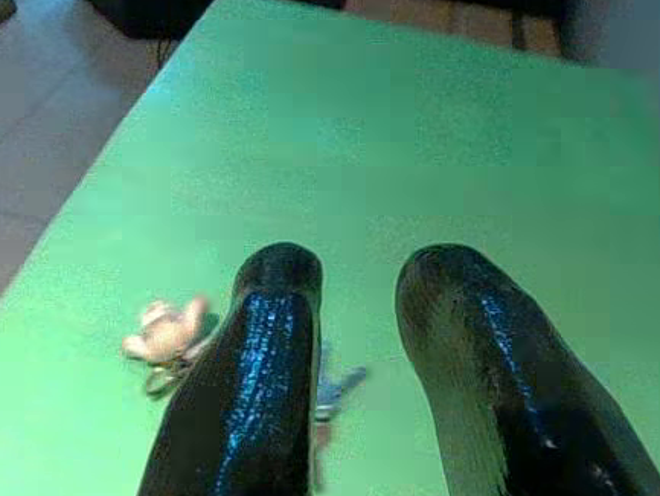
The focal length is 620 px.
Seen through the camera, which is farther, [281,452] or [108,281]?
[108,281]

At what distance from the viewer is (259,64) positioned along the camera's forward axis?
543 millimetres

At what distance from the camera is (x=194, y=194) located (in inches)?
16.50

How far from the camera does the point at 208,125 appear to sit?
1.557ft

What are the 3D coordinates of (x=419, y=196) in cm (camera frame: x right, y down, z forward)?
(6.4, -3.7, 44.3)

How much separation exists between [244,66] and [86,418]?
342mm

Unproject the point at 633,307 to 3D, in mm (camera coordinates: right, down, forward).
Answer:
(190, 37, 392)

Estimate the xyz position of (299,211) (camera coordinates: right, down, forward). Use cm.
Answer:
(-2.1, -2.5, 41.8)

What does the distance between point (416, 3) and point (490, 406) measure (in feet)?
3.031

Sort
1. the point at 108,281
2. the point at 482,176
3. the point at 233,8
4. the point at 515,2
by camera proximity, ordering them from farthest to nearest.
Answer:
the point at 515,2, the point at 233,8, the point at 482,176, the point at 108,281

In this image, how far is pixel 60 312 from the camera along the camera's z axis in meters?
0.345

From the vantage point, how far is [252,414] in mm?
62

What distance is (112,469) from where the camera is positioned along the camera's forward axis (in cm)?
28.8

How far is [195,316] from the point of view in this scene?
32.2 centimetres

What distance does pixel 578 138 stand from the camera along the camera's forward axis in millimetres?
518

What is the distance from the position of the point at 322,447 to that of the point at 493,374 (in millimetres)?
250

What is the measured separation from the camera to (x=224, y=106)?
495 millimetres

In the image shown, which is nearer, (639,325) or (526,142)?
(639,325)

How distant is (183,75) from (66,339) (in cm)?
26.9

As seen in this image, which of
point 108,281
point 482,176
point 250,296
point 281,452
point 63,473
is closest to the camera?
point 281,452

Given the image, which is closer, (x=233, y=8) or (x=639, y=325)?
(x=639, y=325)

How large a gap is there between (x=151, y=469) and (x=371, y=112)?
0.470 m

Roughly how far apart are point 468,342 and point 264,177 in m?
0.374
